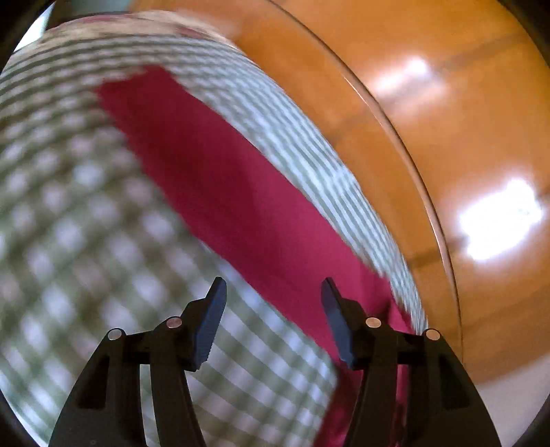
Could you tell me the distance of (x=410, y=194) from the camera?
1.418 ft

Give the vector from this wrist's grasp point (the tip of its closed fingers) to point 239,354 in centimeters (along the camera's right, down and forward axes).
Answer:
(-2.7, 6.4, 2.0)

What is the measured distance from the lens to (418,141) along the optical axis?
14.19 inches

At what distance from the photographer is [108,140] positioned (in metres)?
0.113

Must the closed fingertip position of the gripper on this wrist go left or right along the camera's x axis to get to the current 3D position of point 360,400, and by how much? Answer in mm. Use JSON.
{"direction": "right", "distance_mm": 25}

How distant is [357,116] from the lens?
0.404 meters

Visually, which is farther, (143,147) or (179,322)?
(143,147)

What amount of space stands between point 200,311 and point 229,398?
0.336 ft

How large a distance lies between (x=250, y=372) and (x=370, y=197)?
0.477m

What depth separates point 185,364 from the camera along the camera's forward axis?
0.062 meters

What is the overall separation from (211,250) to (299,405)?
18.2 centimetres

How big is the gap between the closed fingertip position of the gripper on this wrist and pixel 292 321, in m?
0.088

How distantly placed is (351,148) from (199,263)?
0.449 m

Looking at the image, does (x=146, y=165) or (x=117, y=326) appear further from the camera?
(x=146, y=165)

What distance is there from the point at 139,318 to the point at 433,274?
0.681 metres

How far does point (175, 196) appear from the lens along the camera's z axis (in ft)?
0.474

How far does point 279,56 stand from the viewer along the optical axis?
1.288 feet

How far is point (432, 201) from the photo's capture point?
409 millimetres

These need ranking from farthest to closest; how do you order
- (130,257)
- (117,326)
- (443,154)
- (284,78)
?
(284,78) > (443,154) > (130,257) > (117,326)

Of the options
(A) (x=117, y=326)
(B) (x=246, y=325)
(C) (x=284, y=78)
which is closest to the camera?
(A) (x=117, y=326)

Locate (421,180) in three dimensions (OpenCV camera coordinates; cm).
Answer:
(35.1, -12.4, 40.2)

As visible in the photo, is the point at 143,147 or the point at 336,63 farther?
the point at 336,63

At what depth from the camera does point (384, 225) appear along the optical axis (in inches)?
19.52

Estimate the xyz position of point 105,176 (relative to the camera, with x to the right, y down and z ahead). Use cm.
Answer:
(-11.3, -3.8, 10.7)

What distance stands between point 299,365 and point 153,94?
12.30 inches

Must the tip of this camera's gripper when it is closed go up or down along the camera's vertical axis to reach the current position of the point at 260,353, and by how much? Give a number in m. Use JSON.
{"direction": "down", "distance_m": 0.070}

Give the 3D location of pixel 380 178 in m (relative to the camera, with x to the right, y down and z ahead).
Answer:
(0.258, -0.130, 0.456)
